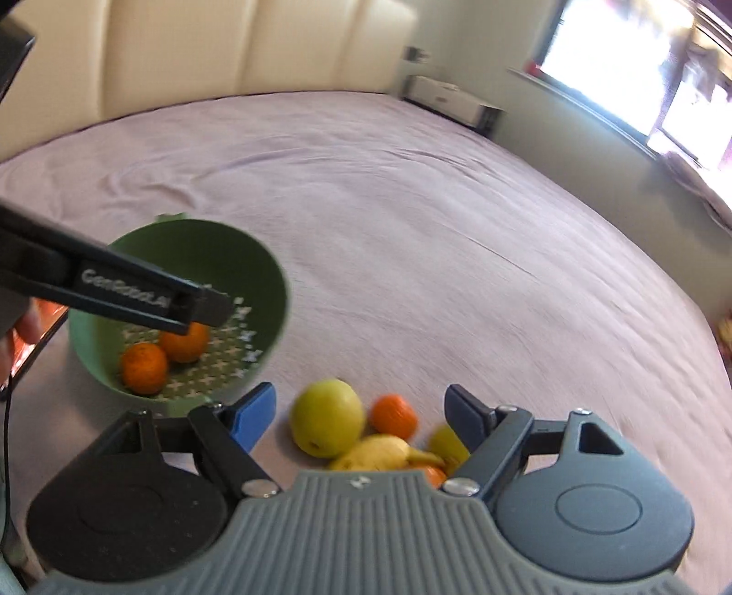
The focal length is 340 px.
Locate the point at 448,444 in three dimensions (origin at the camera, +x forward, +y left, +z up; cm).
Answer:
(26.5, -7.3, -11.3)

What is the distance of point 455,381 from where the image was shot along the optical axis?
14.38 inches

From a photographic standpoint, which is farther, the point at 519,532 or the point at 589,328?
the point at 589,328

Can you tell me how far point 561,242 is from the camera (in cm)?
75.2

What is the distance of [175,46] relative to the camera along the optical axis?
62.6cm

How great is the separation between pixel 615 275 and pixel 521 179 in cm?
49.3

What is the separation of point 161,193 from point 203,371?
1.107 ft

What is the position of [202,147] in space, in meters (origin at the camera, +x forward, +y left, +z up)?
(0.604, 0.329, 0.335)

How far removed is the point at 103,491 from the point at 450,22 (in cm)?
242.2

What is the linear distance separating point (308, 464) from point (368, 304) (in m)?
0.21

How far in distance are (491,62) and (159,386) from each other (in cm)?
236.3

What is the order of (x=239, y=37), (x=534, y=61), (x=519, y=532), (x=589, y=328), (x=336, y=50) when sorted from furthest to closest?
(x=534, y=61), (x=336, y=50), (x=239, y=37), (x=589, y=328), (x=519, y=532)

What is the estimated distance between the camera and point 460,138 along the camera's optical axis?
1193 millimetres

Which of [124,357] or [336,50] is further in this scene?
[336,50]

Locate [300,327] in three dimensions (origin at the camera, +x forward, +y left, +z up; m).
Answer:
(0.362, 0.065, -0.019)

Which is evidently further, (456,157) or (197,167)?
(456,157)

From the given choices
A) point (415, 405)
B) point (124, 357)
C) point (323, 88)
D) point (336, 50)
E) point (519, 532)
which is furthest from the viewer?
point (323, 88)

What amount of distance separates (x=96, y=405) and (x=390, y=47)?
5.551 ft

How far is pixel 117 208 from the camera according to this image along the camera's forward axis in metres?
0.41

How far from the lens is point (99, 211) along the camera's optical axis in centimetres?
39.3

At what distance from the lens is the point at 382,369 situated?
0.35m

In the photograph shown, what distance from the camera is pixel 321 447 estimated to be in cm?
25.4

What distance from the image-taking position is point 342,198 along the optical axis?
1.901 ft
